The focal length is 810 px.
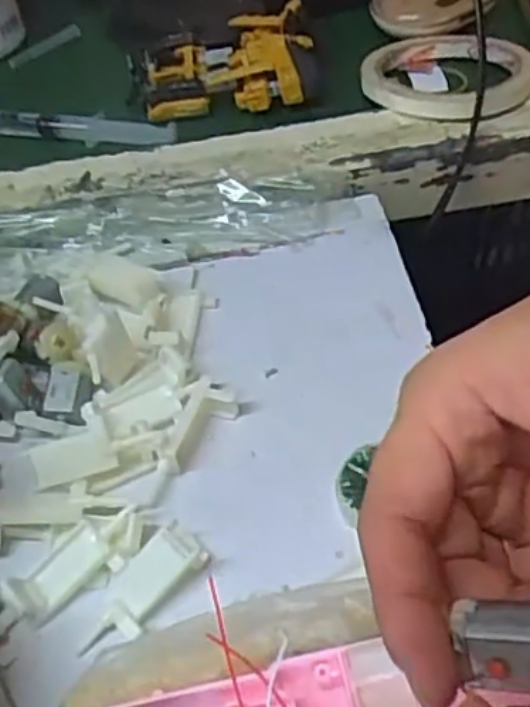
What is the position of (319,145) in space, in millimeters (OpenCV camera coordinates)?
(30, -116, 448)

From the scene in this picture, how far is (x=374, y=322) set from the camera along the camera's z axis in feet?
1.266

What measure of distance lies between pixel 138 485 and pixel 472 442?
169 millimetres

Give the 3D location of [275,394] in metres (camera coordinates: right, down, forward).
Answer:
(0.005, 0.018, 0.365)

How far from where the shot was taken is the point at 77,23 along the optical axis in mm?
564

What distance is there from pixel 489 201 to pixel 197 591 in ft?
0.946

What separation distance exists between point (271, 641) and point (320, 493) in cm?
9.0

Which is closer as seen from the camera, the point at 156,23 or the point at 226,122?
the point at 226,122

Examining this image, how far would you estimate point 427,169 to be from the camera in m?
0.447

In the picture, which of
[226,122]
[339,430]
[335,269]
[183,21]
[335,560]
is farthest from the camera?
[183,21]

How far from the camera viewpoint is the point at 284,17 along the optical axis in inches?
19.24

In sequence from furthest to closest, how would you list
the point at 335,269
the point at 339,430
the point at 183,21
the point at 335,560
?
the point at 183,21 > the point at 335,269 > the point at 339,430 > the point at 335,560

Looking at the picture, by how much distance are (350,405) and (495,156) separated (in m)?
0.182

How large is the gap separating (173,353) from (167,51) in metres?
0.233

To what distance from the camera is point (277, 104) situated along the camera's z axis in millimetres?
473

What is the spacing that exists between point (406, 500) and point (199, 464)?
15.7 cm

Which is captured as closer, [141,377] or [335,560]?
[335,560]

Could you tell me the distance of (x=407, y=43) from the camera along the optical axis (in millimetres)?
510

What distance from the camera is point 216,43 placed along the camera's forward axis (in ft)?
1.687

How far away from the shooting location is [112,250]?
1.407 ft

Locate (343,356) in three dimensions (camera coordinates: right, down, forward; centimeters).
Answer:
(3.6, 0.1, 37.7)

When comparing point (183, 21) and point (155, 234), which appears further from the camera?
point (183, 21)

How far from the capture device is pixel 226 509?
1.083 feet
